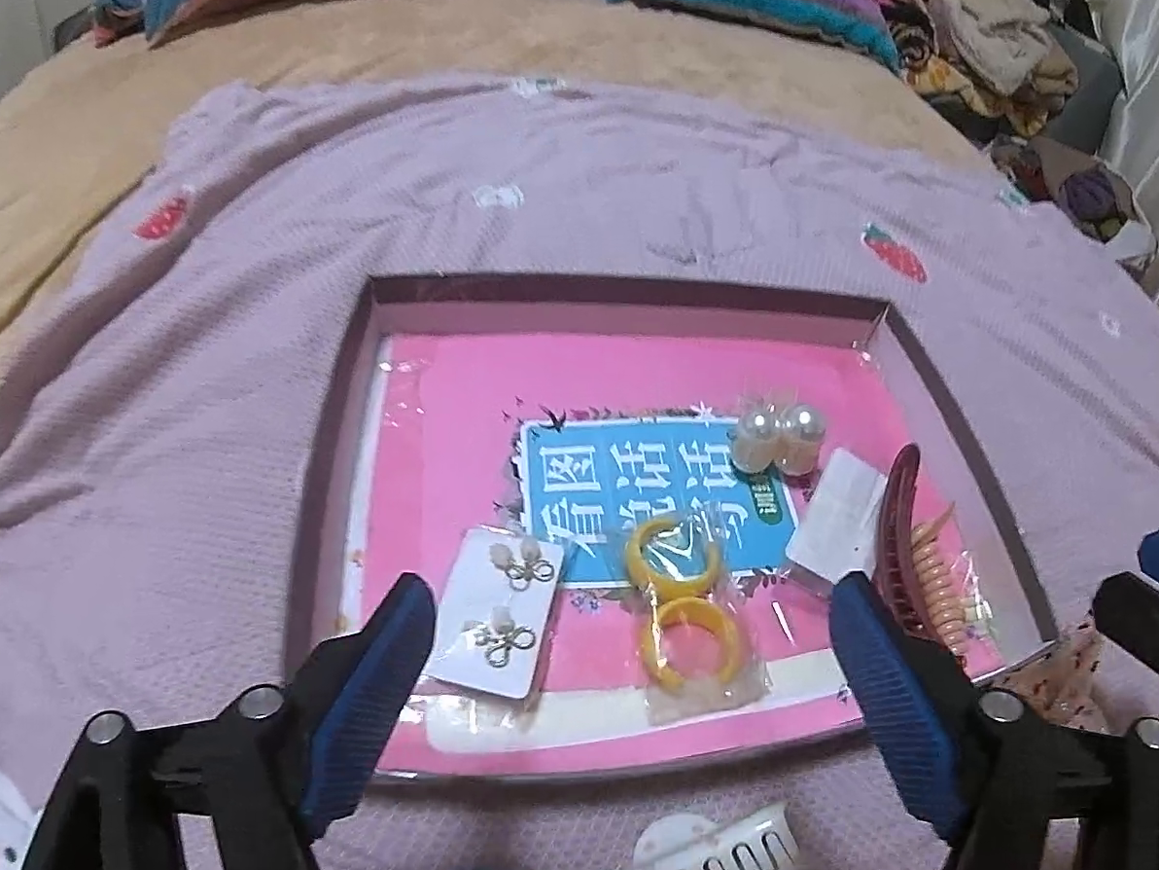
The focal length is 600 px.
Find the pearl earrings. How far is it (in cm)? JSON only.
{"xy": [777, 434], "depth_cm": 25.9}
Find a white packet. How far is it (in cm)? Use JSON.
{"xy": [838, 517], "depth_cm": 25.1}
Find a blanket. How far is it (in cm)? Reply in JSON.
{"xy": [141, 413], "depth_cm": 23.0}
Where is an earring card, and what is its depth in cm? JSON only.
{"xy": [503, 603], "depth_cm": 20.5}
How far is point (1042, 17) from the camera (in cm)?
119.1
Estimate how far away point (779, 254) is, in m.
0.399
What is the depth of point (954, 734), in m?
0.068
